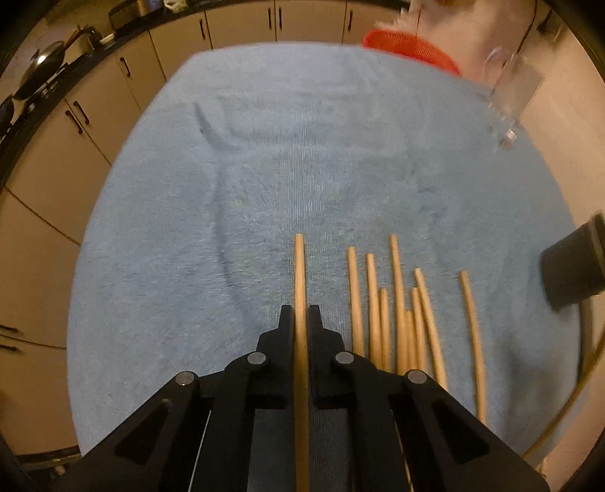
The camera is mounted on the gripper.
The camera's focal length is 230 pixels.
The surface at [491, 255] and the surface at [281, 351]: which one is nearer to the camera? That would be the surface at [281, 351].
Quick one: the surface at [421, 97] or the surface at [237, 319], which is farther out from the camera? The surface at [421, 97] sits farther back.
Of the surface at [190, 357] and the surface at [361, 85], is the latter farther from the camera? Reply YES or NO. YES
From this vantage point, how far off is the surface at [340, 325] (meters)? Looks like 0.132 m.
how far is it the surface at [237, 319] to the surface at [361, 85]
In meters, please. approx 0.301 m
